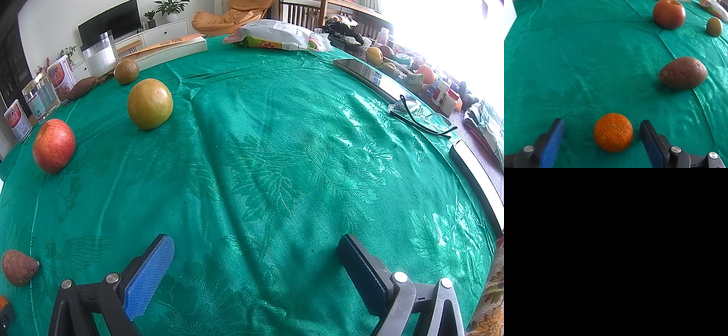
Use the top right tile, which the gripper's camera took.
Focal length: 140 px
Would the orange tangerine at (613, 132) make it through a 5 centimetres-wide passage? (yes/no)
yes

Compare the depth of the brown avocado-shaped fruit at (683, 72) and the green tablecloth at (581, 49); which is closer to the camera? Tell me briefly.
The nearer one is the brown avocado-shaped fruit.

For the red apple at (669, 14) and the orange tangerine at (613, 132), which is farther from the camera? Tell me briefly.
The red apple, it's more distant.

